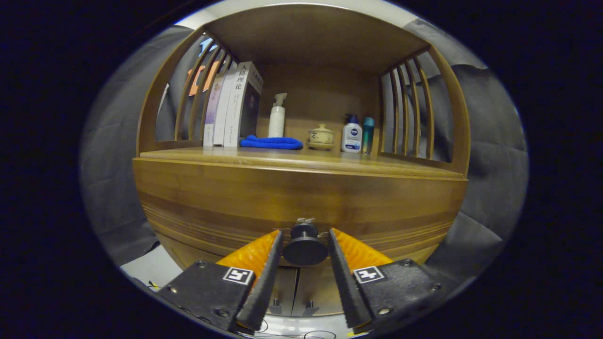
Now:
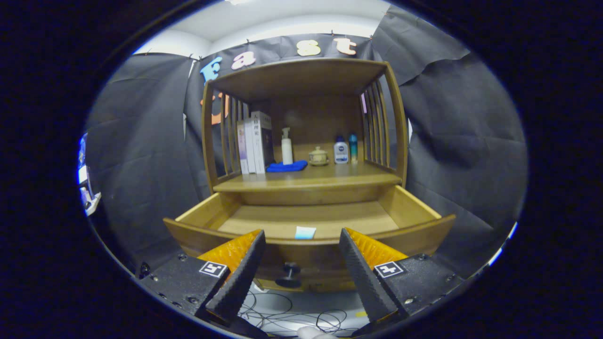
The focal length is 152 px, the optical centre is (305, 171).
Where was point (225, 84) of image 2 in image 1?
[220, 25]
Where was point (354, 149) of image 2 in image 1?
[369, 137]
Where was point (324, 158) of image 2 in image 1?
[330, 140]
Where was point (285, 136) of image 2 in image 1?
[278, 104]
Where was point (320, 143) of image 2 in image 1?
[325, 122]
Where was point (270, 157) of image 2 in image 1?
[250, 129]
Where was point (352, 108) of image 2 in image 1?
[371, 87]
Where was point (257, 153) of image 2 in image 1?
[231, 116]
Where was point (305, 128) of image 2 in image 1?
[306, 99]
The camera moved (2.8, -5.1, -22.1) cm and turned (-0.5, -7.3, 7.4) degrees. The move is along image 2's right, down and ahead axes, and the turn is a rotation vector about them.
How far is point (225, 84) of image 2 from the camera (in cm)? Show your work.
In image 1: (220, 25)
Lens distortion: too large to triangulate
Depth by eye ≈ 36.6 cm
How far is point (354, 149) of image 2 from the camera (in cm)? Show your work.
In image 1: (369, 137)
Lens distortion: too large to triangulate
Depth by eye ≈ 64.1 cm
